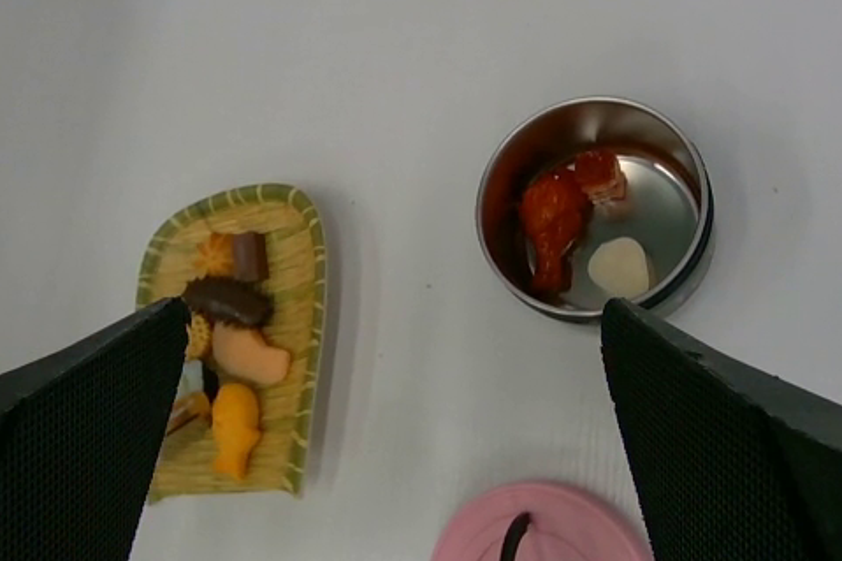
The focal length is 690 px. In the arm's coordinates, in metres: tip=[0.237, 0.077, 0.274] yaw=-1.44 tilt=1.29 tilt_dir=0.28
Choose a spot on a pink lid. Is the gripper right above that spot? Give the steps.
Pink lid: at (579, 556)
Spot straight below the gripper: (616, 413)
Error right in the picture: about -0.023 m
Error up in the picture: about -0.071 m
Picture right, in the arm's axes = (cos(yaw), sin(yaw)) = (cos(-1.44), sin(-1.44)) = (0.130, -0.991)
Picture up, in the arm's axes = (-sin(yaw), cos(yaw)) = (0.991, 0.130)
Move = error right * picture right + error up * picture up = -0.023 * (0.130, -0.991) + (-0.071) * (0.991, 0.130) = (-0.073, 0.014) m
New position = tip + move = (0.237, 0.077) + (-0.073, 0.014) = (0.164, 0.091) m
Length of the move = sqrt((-0.073)^2 + 0.014^2) = 0.074 m
Lined up (within 0.02 m)? 0.074 >= 0.02, so no
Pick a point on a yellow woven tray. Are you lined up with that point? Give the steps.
Yellow woven tray: at (278, 213)
Spot straight below the gripper: (616, 413)
Error right in the picture: about -0.216 m
Error up in the picture: about 0.143 m
Picture right, in the arm's axes = (cos(yaw), sin(yaw)) = (cos(-1.44), sin(-1.44)) = (0.130, -0.991)
Picture up, in the arm's axes = (-sin(yaw), cos(yaw)) = (0.991, 0.130)
Move = error right * picture right + error up * picture up = -0.216 * (0.130, -0.991) + 0.143 * (0.991, 0.130) = (0.114, 0.233) m
New position = tip + move = (0.237, 0.077) + (0.114, 0.233) = (0.351, 0.310) m
Length of the move = sqrt(0.114^2 + 0.233^2) = 0.259 m
Lined up (within 0.02 m)? 0.259 >= 0.02, so no
